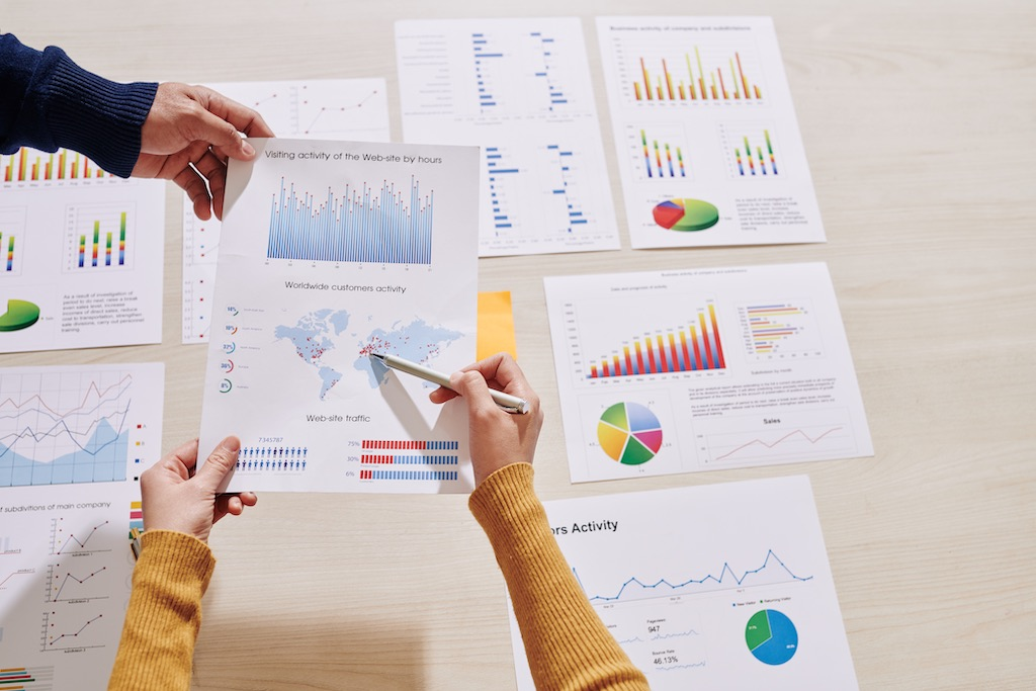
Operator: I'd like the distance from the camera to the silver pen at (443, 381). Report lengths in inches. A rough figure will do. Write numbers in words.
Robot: Thirty-two inches.
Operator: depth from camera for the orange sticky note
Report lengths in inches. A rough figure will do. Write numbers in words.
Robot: Thirty-eight inches.
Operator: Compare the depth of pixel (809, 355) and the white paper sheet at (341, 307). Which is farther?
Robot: Pixel (809, 355).
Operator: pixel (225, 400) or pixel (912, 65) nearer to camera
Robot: Pixel (225, 400).
